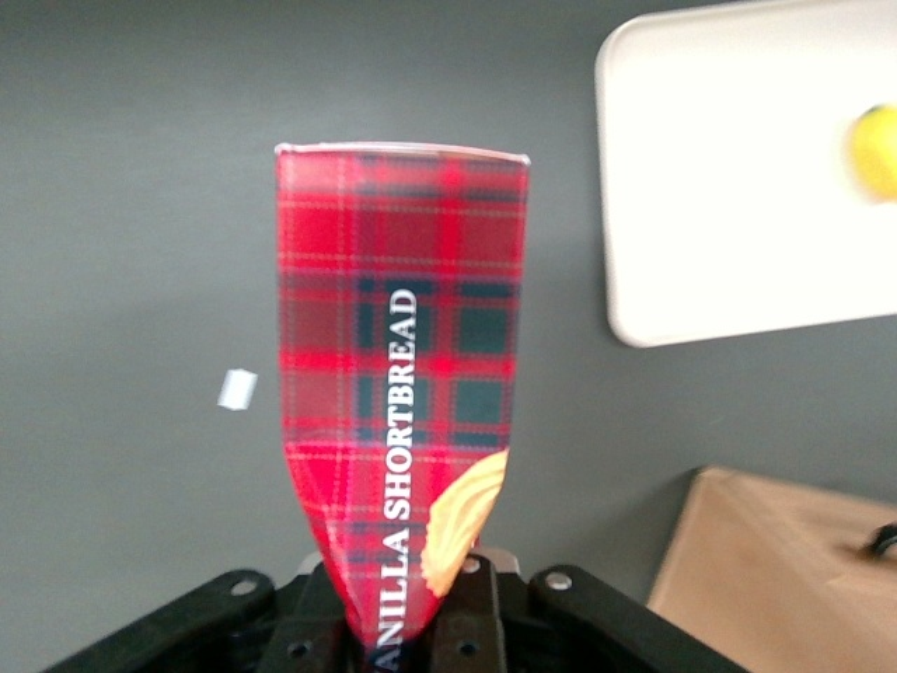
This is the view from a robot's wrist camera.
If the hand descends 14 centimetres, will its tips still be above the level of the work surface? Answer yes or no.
yes

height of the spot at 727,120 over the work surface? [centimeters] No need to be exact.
0

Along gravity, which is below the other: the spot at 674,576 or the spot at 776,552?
spot at 674,576

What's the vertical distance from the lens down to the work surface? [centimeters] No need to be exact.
47

